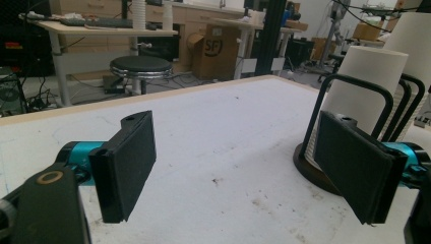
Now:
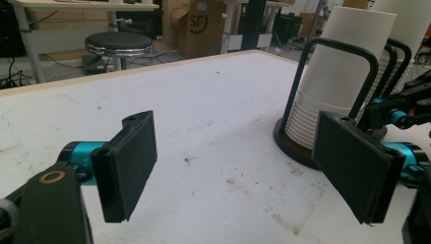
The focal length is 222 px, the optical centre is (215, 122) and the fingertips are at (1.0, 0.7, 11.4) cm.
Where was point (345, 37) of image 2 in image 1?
[360, 73]
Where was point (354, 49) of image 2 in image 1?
[369, 85]
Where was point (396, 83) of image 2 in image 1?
[412, 114]
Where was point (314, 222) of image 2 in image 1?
out of view
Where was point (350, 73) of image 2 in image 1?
[366, 105]
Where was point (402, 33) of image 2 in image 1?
[414, 68]
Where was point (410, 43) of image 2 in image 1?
[423, 78]
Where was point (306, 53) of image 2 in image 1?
[325, 87]
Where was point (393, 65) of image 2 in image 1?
[408, 98]
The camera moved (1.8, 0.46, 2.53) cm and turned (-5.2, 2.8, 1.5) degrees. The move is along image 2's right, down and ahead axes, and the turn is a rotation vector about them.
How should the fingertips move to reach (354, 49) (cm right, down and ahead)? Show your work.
Match in image 1: (369, 85)
Lens distortion: small
Without the rotation = (369, 85) rotated by (5.2, -2.8, -1.5) degrees = (355, 62)
Shift in y = 62 - 49 = 13 px
Pixels from centre = 62 - 122 = -60 px
Depth = (focal length × move down - pixels from centre × move ahead) / shift = (222 × 0.46 - (-60) × 2.53) / 13 = (102.12 - (-151.8)) / 13 = 253.92 / 13 = 19.5 cm
Right of the camera = (x - centre x) × depth / focal length = (354 - 215) × 19.5 / 222 = 12.2 cm
Down from the camera = (y - centre y) × depth / focal length = (49 - 122) × 19.5 / 222 = -6.4 cm
Offset = (right, down, depth) - fingertips = (12.2, -6.4, 19.5) - (1.0, 0.7, 11.4) = (11.2, -7.1, 8.1) cm
Would the fingertips close on that exact spot? no
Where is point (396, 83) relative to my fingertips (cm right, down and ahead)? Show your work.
Match in image 1: (412, 114)
Lens distortion: small
Without the rotation = (412, 114) rotated by (5.2, -2.8, -1.5) degrees = (394, 90)
Shift in y = 90 - 83 = 7 px, too small to triangulate
Depth ≈ 25.9 cm
Right of the camera ≈ 21.5 cm
Down from the camera ≈ -4.5 cm
Offset = (right, down, depth) - fingertips = (21.5, -4.5, 25.9) - (1.0, 0.7, 11.4) = (20.5, -5.2, 14.5) cm
Would the fingertips close on that exact spot? no
